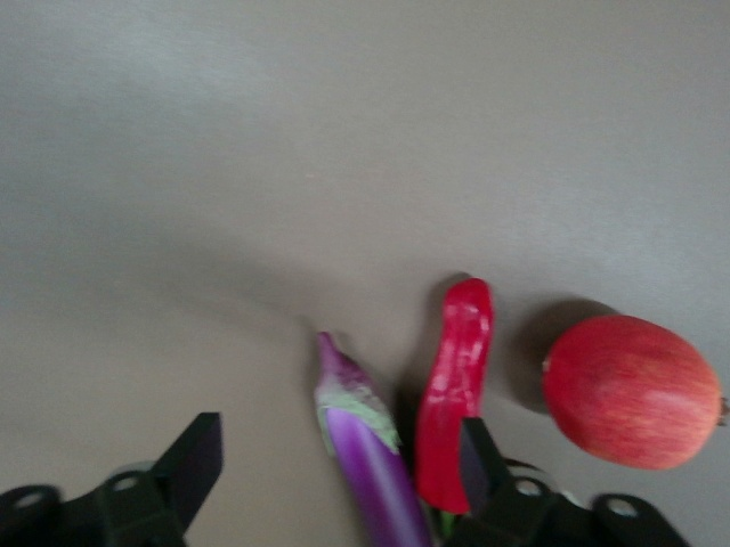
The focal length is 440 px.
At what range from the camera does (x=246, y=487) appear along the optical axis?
28.0 centimetres

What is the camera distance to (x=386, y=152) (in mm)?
236

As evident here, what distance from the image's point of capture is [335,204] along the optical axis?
0.243 m

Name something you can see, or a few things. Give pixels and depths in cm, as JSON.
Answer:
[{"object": "apple", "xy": [630, 391], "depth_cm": 20.1}, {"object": "chili", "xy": [455, 377], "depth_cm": 23.5}, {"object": "eggplant", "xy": [371, 457], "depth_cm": 24.2}]

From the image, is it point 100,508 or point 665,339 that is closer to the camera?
point 100,508

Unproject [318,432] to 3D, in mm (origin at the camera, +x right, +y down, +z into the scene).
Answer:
(-31, 95, 273)

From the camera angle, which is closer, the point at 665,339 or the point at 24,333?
the point at 665,339

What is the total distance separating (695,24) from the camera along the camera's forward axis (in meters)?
0.221

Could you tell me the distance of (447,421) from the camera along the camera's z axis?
0.240 m

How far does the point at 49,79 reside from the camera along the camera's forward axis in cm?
23.0

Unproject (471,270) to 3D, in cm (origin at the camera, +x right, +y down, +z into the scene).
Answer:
(5.8, -0.4, 25.0)

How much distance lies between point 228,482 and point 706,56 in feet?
1.187

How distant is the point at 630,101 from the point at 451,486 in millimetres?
229

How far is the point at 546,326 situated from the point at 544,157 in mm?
95

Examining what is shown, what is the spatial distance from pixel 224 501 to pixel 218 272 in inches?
5.94

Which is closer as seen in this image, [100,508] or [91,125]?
[100,508]

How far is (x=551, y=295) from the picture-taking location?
25.2 cm

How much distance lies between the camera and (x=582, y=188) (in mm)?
239
